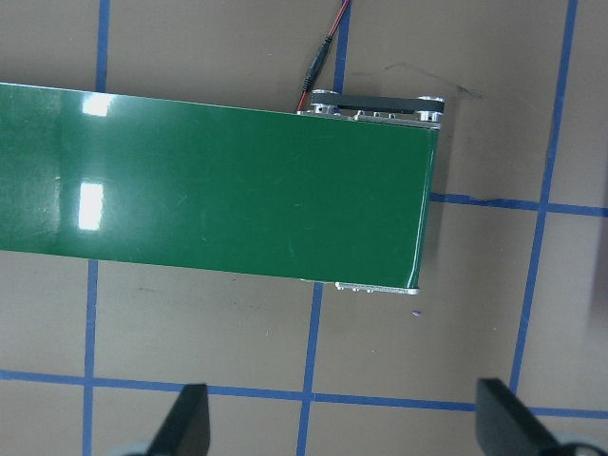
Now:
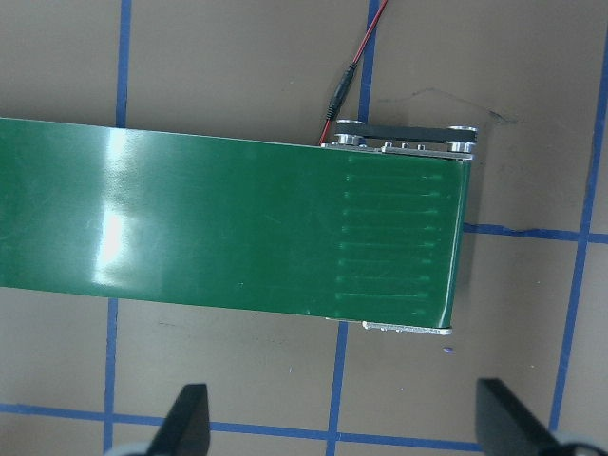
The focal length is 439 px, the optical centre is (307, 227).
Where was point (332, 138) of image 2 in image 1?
[308, 107]
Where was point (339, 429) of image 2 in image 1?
[314, 390]
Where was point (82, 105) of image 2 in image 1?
[61, 72]
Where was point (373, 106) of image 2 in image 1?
[348, 79]
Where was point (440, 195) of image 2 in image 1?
[409, 161]
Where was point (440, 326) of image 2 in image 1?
[408, 286]
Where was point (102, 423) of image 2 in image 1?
[82, 387]
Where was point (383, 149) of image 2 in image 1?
[356, 117]
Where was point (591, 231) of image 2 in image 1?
[550, 201]
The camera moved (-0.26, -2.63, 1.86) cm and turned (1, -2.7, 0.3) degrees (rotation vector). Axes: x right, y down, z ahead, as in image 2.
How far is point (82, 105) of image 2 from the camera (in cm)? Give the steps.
Same point in image 1: (61, 72)
Lens distortion: small
With the camera's turn undone = (61, 72) rotated by (-1, 2.7, -0.3) degrees = (88, 85)
Shift in y = 85 - 105 = -20 px
Pixels from centre = 85 - 227 = -142 px
Depth = (focal length * move down - pixels from centre * move ahead) / shift = (439 * (-2.63) - (-142) * 1.86) / (-20) = (-1154.57 - (-264.12)) / (-20) = -890.45 / (-20) = 44.5 cm
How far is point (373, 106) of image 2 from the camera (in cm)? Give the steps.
Same point in image 1: (348, 79)
Lens distortion: small
With the camera's turn undone = (348, 79) rotated by (-1, 2.7, -0.3) degrees = (368, 86)
Shift in y = 86 - 106 = -20 px
Pixels from centre = 86 - 227 = -141 px
Depth = (focal length * move down - pixels from centre * move ahead) / shift = (439 * (-2.63) - (-141) * 1.86) / (-20) = (-1154.57 - (-262.26)) / (-20) = -892.31 / (-20) = 44.6 cm
